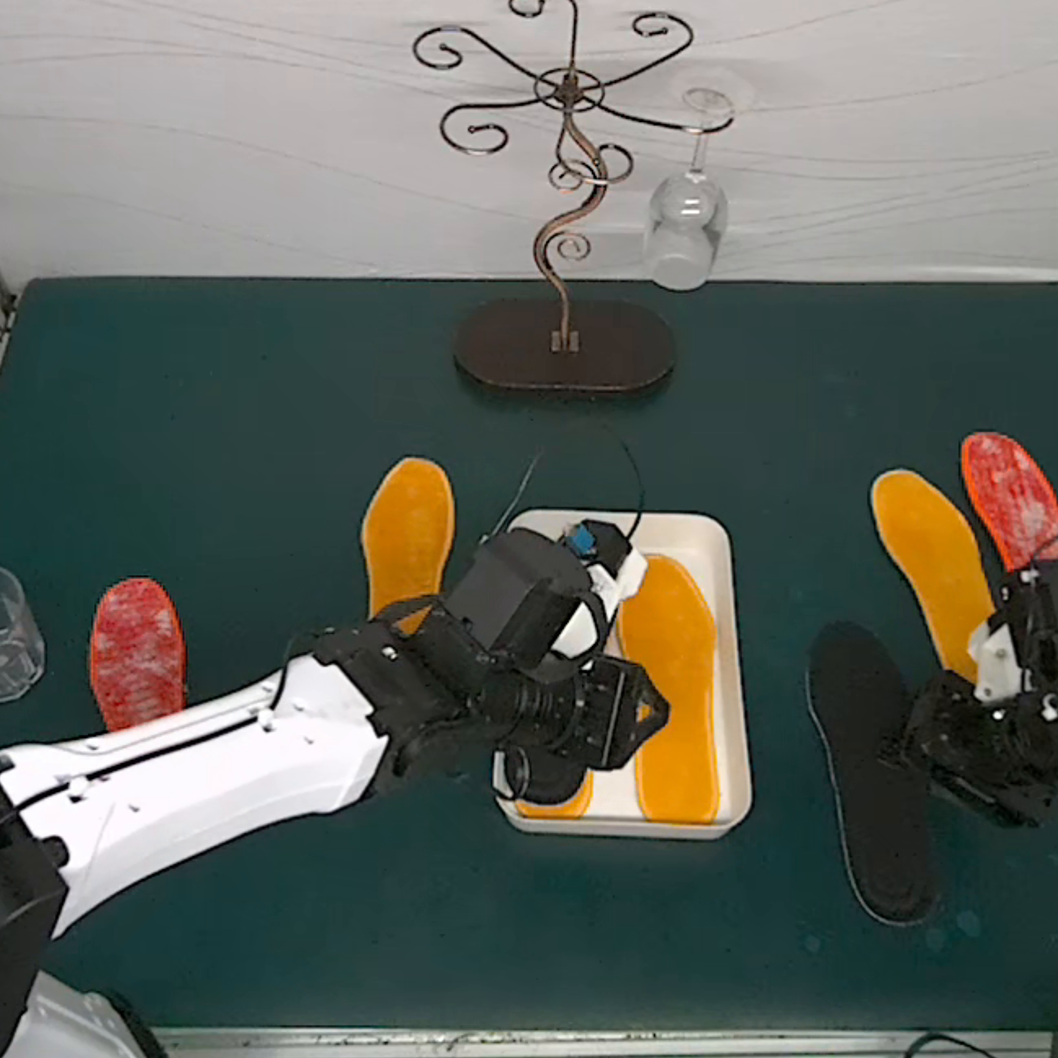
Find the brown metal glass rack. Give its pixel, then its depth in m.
(514, 349), 1.176 m
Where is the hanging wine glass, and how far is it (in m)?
(695, 220), 0.996 m
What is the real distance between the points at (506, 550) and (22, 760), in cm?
26.5
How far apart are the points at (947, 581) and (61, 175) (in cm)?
90.7
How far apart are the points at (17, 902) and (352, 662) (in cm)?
21.7
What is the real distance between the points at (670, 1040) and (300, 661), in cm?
43.5
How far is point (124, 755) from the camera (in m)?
0.49
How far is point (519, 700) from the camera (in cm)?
69.0
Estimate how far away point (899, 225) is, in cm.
121.9
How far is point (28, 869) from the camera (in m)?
0.44
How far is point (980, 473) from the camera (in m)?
1.09
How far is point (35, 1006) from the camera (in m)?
0.53
